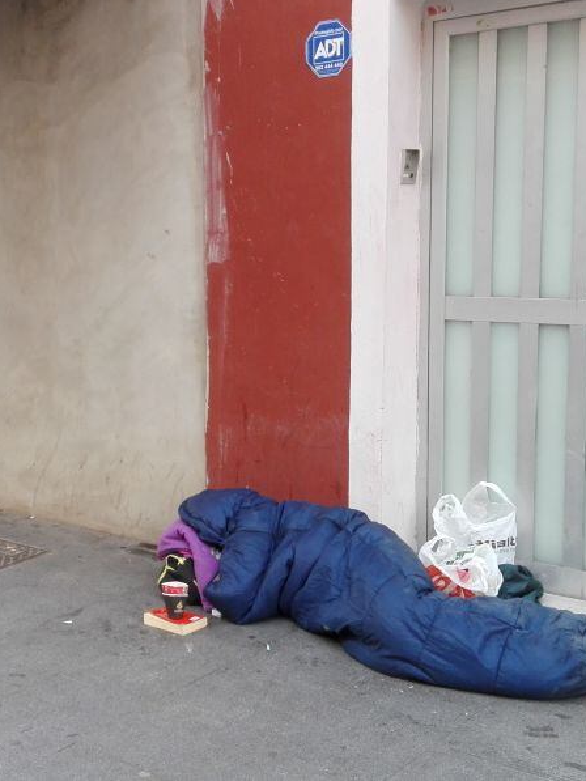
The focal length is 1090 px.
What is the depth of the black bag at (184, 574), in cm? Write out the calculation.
Opposite edges: (186, 556), (187, 605)
Actual size ~ 21.6 cm
Size in the image = sqrt((187 - 186)**2 + (605 - 556)**2) = 49 px
Distance = focal length * actual size / size in the image = 1090 * 21.6 / 49 = 480.5 cm
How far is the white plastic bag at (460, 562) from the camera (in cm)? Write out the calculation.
Opposite edges: (418, 557), (502, 573)
Actual size ~ 35.1 cm
Size in the image = sqrt((502 - 418)**2 + (573 - 557)**2) = 86 px
Distance = focal length * actual size / size in the image = 1090 * 35.1 / 86 = 444.9 cm
